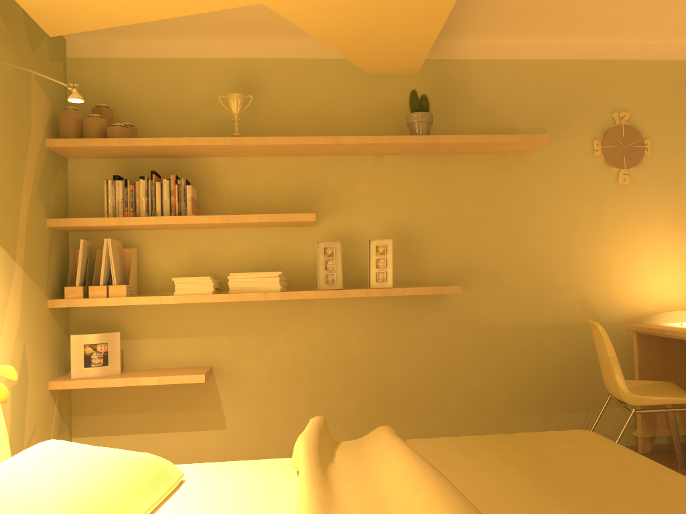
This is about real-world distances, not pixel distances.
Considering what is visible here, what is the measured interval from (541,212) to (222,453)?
228 centimetres

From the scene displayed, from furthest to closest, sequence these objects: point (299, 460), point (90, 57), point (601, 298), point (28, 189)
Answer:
1. point (601, 298)
2. point (90, 57)
3. point (28, 189)
4. point (299, 460)

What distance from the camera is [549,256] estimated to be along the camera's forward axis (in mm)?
3483

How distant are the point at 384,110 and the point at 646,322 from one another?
1.99m

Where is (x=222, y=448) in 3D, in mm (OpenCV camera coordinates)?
(-660, 1049, 3258)

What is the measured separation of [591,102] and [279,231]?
201cm

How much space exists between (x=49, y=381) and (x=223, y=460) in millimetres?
993

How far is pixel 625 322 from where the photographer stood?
351 cm

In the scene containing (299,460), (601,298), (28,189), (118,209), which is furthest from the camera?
(601,298)

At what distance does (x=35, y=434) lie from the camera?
108 inches

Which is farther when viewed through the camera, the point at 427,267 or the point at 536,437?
the point at 427,267

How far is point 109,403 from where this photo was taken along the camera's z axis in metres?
3.21

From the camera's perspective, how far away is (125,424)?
3216 millimetres

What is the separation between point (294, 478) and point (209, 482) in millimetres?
275

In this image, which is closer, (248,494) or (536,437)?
(248,494)

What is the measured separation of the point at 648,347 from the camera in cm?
334

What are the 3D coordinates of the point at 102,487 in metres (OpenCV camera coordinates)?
(-0.63, 0.60, 1.54)

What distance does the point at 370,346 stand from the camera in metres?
3.36

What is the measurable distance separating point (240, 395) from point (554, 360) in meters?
1.81

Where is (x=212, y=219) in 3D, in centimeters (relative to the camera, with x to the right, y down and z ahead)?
(-66, -19, 301)

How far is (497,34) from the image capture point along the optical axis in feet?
11.1

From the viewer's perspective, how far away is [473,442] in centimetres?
213
